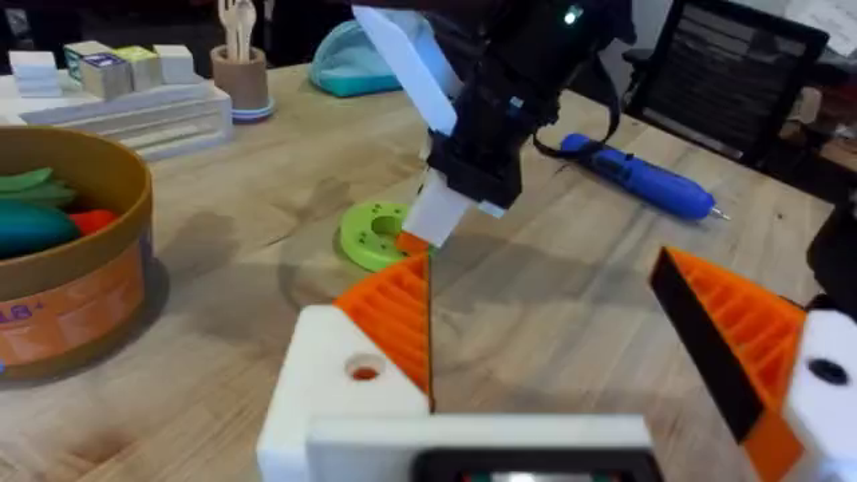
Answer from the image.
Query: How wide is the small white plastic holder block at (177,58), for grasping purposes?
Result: Probably around 3.2 cm.
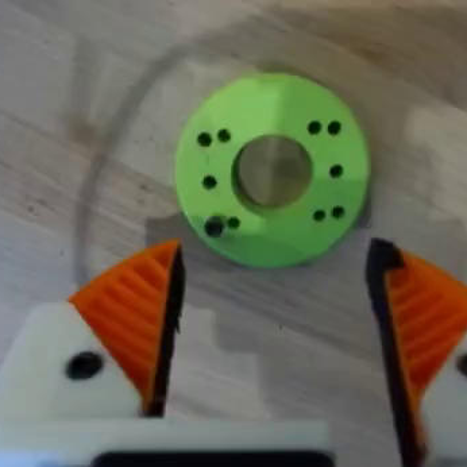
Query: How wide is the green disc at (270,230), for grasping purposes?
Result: Probably around 8.6 cm.
